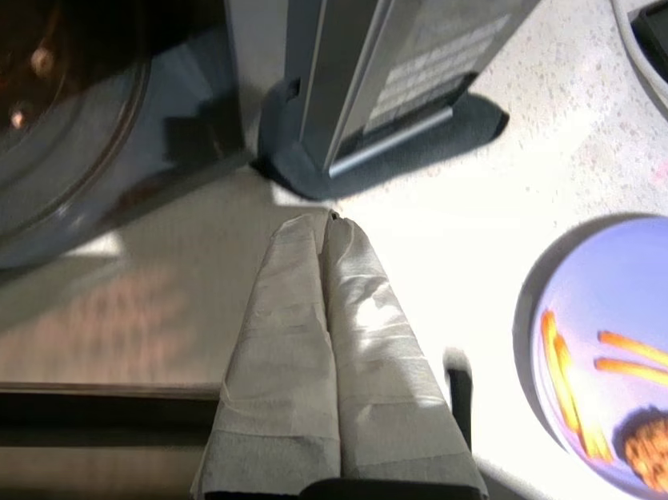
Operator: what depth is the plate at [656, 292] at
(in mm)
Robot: about 387 mm
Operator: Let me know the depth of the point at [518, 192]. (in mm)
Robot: about 382 mm
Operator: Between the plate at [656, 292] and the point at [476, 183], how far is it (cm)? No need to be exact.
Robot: about 15 cm
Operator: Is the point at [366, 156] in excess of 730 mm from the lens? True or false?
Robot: false
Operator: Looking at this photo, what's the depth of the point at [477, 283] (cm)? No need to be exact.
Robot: about 37 cm
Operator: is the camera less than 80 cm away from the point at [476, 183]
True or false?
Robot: true
